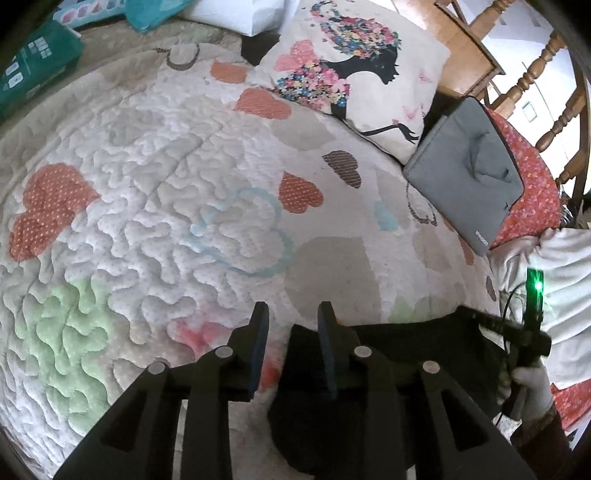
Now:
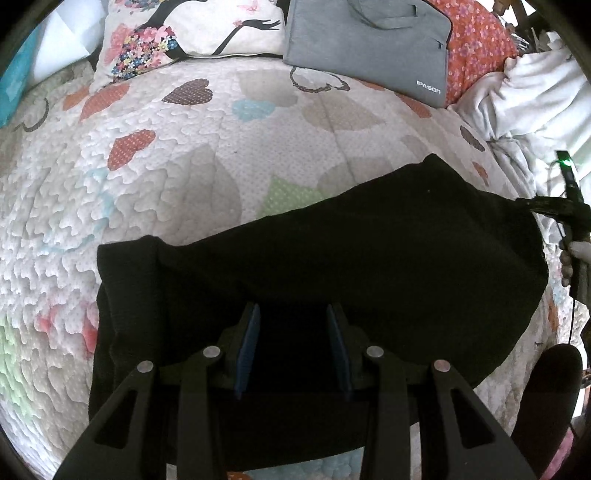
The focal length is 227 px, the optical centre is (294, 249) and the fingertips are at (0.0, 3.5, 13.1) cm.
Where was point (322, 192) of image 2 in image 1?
[416, 314]
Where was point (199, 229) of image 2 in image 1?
[357, 314]
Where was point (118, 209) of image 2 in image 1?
[298, 261]
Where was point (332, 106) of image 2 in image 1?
[428, 243]
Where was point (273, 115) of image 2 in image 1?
[397, 232]
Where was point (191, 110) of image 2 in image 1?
[347, 190]
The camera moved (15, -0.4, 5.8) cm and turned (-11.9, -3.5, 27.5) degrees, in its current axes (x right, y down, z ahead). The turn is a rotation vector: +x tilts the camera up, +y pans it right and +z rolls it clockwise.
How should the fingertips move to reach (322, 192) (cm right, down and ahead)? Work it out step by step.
In image 1: (416, 314)
Lens distortion: too large to triangulate
Estimated depth ≈ 17.9 cm
Right of the camera = (x - centre x) · depth / focal length = (322 - 294) · 17.9 / 227 = 2.2 cm
Down from the camera = (y - centre y) · depth / focal length = (192 - 249) · 17.9 / 227 = -4.5 cm
From the fingertips = (right, down, depth) - fingertips = (2.2, -4.5, 17.9) - (0.0, 3.5, 13.1) = (2.2, -8.0, 4.8) cm
Between the fingers? no
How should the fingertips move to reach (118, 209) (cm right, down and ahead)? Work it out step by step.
In image 1: (298, 261)
Lens distortion: too large to triangulate
Estimated depth ≈ 14.0 cm
Right of the camera ≈ -14.1 cm
Down from the camera ≈ -3.2 cm
From the fingertips = (right, down, depth) - fingertips = (-14.1, -3.2, 14.0) - (0.0, 3.5, 13.1) = (-14.1, -6.7, 0.9) cm
Between the fingers? no
